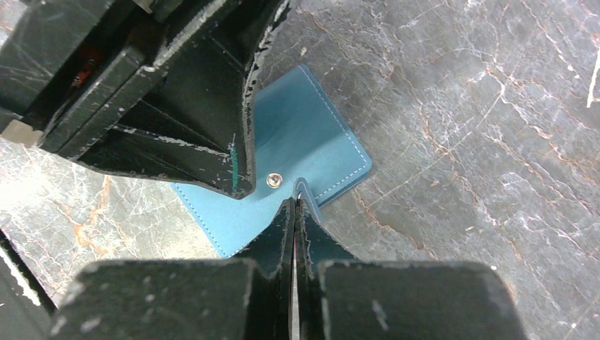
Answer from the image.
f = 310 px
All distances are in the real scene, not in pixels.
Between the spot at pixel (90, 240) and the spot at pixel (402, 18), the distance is 24.4 centimetres.
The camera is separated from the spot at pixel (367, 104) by 19.3 centimetres.
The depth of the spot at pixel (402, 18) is 18.8 centimetres.
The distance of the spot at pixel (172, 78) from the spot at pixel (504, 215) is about 21.5 centimetres.
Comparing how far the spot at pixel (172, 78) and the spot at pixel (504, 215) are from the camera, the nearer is the spot at pixel (172, 78).
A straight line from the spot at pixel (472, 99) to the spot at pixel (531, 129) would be 4.4 centimetres long.
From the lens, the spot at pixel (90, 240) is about 19.7 centimetres away.
